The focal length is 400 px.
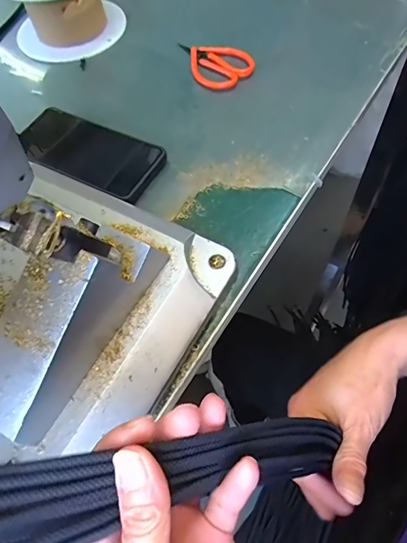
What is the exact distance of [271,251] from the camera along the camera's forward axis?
369 mm

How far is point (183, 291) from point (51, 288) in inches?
4.28

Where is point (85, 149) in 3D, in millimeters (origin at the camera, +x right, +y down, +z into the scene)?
(-126, -129, 428)

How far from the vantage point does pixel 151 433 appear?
16.8 cm

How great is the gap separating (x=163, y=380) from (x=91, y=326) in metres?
0.070

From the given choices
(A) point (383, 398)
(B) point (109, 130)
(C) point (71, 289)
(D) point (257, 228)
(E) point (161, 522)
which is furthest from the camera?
(B) point (109, 130)

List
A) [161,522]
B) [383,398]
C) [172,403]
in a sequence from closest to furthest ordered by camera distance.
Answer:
[161,522], [383,398], [172,403]

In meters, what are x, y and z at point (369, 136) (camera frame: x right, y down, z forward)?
(0.474, -0.386, 1.152)

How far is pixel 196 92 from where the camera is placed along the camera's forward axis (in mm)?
478

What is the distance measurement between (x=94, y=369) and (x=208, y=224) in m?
0.170

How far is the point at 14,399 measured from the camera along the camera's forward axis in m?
0.240

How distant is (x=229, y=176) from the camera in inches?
16.16

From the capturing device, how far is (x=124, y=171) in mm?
406

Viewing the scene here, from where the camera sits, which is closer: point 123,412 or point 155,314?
point 123,412

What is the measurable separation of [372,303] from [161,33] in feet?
2.284

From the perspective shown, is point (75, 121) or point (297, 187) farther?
point (75, 121)

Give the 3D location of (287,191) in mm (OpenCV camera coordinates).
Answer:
(83, -79, 397)

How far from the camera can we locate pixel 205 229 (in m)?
0.381

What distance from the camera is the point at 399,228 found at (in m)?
0.748

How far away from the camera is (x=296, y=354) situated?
58.7 centimetres

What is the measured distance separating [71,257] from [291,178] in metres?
0.249

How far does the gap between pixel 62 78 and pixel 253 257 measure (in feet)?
1.134
